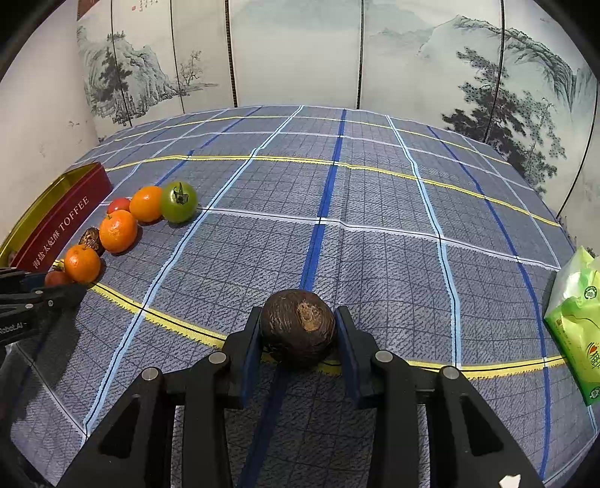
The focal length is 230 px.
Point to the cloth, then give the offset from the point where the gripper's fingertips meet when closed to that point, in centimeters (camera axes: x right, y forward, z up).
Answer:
(375, 225), offset (6.1, 4.8, 6.0)

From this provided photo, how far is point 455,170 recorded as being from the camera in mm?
264

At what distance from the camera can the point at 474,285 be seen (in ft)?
0.444

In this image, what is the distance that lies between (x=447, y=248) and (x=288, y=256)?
0.130 m

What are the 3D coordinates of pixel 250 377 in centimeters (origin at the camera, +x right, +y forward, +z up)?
(-1.7, 7.4, -4.5)

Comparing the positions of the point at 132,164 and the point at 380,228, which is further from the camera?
the point at 132,164

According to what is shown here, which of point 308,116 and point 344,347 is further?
point 308,116

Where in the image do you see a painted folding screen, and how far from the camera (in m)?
(300, 56), 0.601 m

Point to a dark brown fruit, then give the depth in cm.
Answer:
(298, 327), 9.5 cm

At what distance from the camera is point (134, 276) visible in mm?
147

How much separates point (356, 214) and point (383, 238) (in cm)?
3.3

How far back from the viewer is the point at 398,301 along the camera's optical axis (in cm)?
13.1

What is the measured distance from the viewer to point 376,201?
0.658ft

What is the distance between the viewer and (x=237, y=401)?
6.2cm

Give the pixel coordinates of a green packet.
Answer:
(578, 327)

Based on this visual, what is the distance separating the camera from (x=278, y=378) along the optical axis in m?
0.103

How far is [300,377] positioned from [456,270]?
0.136 meters

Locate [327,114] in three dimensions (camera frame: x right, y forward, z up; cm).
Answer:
(6.2, 42.1, 29.6)

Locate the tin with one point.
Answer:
(56, 222)

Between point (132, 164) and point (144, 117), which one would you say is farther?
point (144, 117)

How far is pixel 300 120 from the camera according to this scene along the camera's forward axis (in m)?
0.386

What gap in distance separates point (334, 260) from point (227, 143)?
0.883ft
